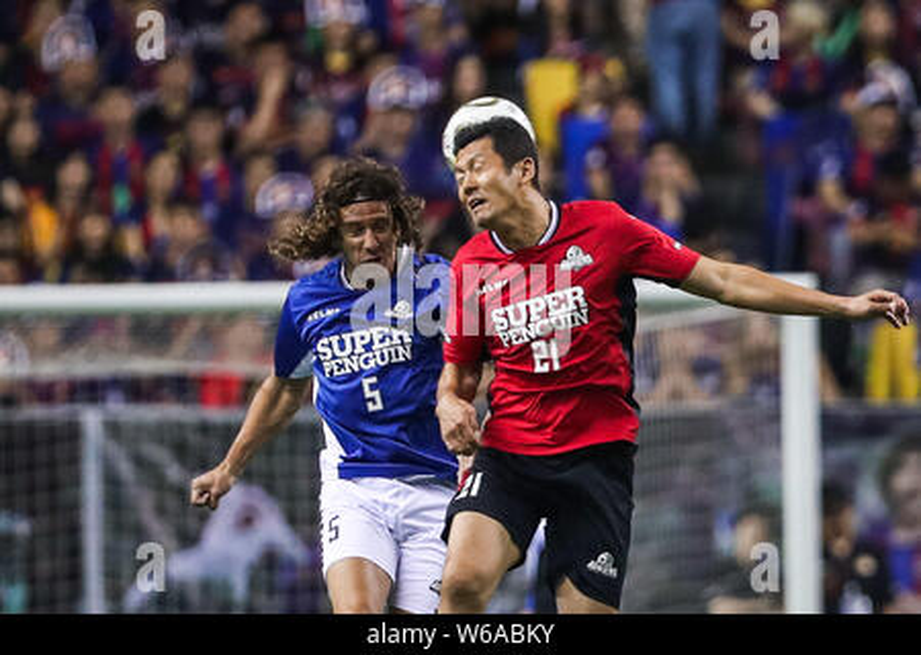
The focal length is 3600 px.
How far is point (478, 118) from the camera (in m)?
10.891
